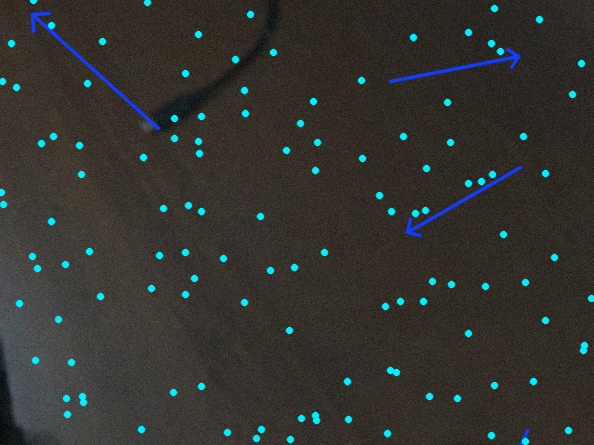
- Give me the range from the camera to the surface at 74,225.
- 44.9cm
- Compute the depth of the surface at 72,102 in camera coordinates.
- 49.9cm
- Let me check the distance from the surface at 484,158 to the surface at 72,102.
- 25.0cm
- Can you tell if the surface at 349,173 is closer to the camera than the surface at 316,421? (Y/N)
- N
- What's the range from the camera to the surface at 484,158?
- 42.4cm
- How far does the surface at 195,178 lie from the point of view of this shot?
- 45.1cm
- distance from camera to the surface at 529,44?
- 45.5cm
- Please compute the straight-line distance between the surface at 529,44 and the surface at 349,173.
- 12.6cm
